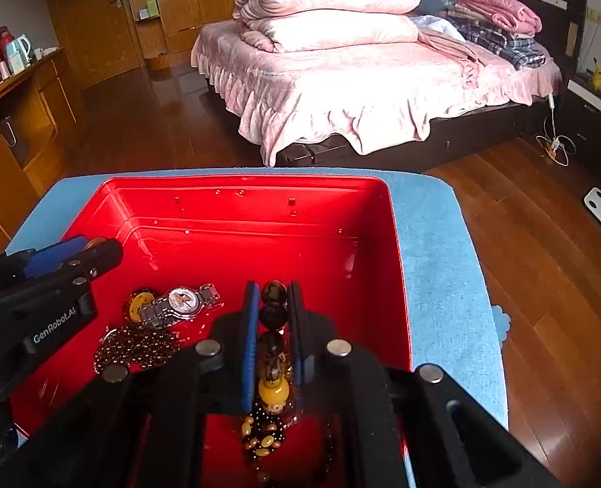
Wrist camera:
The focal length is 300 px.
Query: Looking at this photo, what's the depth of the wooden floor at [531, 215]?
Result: 950 millimeters
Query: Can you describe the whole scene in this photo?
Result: A black gripper is holding a string of beads over a red plastic tub that contains a watch and more beaded jewellery. The tub sits on a light blue surface in a bedroom. Behind it are a bed with pink bedding and a dark wooden floor.
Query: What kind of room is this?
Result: A bedroom
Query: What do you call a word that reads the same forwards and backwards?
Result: A palindrome
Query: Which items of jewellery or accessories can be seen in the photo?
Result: A watch and beaded jewellery
